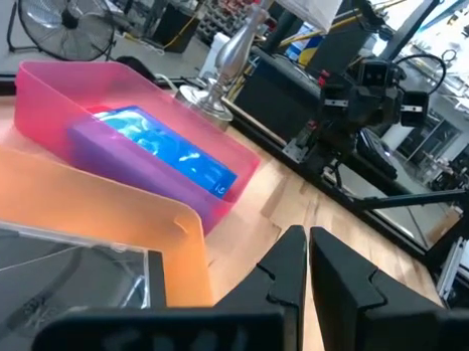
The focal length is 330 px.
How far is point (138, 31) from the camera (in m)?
3.492
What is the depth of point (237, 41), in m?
0.604
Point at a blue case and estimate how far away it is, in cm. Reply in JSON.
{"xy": [134, 124], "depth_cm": 40.0}
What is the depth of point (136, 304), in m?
0.218
